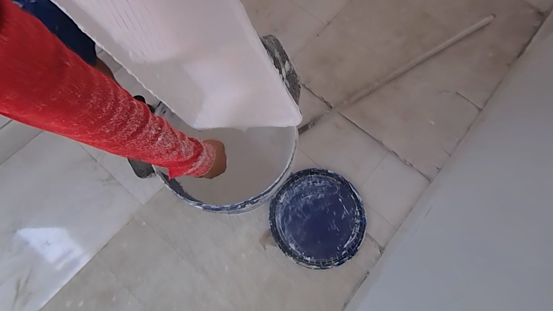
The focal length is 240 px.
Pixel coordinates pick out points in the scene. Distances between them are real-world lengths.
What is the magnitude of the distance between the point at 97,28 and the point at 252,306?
0.783 meters

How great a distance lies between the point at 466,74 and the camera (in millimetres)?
1002

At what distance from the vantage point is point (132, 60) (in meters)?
0.435

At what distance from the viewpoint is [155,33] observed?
14.83 inches

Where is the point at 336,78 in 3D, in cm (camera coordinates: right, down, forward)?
(23.5, -30.3, 95.1)

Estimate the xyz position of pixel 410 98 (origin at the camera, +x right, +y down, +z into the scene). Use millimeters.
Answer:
(523, -220, 946)

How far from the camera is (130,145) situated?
0.982 feet

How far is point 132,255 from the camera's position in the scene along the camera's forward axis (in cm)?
76.1

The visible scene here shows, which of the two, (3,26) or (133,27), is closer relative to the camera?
(3,26)

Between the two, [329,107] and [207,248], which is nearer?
[207,248]

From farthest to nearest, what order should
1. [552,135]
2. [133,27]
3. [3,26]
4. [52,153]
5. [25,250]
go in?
[552,135] > [52,153] > [25,250] > [133,27] > [3,26]

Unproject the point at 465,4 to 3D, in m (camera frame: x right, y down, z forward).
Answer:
(0.843, -0.674, 1.083)

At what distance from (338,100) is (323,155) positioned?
222 millimetres

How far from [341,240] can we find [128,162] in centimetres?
75.5

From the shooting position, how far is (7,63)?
18.6cm

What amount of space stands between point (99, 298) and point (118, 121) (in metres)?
0.740

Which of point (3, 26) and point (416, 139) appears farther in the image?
point (416, 139)

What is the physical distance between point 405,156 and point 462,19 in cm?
70.7

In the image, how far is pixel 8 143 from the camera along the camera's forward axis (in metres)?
0.834

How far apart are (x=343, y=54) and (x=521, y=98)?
2.900 feet

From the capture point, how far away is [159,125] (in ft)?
1.065

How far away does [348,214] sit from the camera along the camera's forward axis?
81.1cm

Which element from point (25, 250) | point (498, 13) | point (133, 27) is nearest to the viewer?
point (133, 27)
